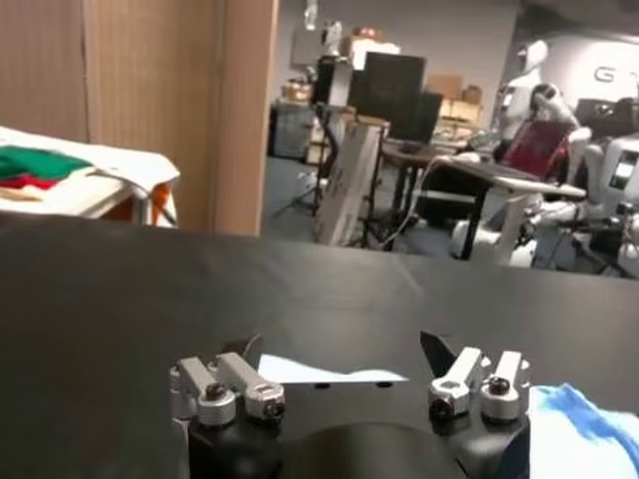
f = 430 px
Query: The surface at (178, 50) further away than the surface at (322, 322)? (Y/N)
Result: Y
Query: depth of the surface at (544, 219)
Result: 6.6 ft
Query: How much farther off is the surface at (539, 47) than the surface at (184, 90)?
Result: 3.0 ft
Query: Less than 0.81 ft from the camera: is that where the surface at (202, 289) is? (Y/N)
Result: N
Query: Q: distance between the surface at (184, 90) and the surface at (322, 322)?
Result: 5.2 ft
Query: Can you measure the surface at (539, 47) to the surface at (202, 306)?
Result: 9.8 ft
Query: I'd like to know the distance between the surface at (178, 50) and the surface at (544, 219).
Result: 5.8 ft
Query: Tell me the distance from the viewpoint to the surface at (202, 306).
Result: 1.4 ft
